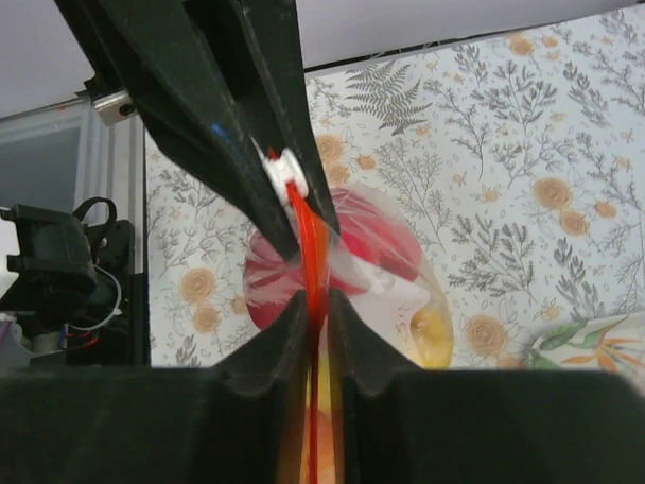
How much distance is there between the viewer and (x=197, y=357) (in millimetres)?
424

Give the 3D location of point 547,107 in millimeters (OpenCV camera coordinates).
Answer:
(275, -164, 505)

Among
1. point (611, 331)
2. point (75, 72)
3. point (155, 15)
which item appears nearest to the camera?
point (155, 15)

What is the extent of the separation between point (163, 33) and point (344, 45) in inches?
21.87

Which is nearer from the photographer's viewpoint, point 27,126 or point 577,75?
point 577,75

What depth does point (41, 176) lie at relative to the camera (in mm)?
543

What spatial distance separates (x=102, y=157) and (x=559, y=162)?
56.7cm

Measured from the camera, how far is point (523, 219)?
0.449m

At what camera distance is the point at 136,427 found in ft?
0.101

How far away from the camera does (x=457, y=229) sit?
1.484 feet

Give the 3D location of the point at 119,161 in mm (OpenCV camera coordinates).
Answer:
(-265, -104, 540)

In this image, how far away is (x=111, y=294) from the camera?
438 millimetres

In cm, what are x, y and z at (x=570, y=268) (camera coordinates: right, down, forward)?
(25.3, 2.7, 42.2)

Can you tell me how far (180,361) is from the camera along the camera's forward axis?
0.424 m

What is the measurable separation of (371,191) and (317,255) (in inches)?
14.33

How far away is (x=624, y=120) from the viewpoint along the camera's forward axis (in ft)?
1.599

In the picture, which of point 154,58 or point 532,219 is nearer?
point 154,58

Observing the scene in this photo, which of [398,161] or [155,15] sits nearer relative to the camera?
[155,15]

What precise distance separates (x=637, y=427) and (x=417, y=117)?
1.722 ft

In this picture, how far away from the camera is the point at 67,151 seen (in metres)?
0.557

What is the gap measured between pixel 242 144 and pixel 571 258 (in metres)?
0.417

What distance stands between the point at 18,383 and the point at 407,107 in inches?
21.32

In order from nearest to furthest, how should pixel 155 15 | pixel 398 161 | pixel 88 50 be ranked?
1. pixel 155 15
2. pixel 88 50
3. pixel 398 161
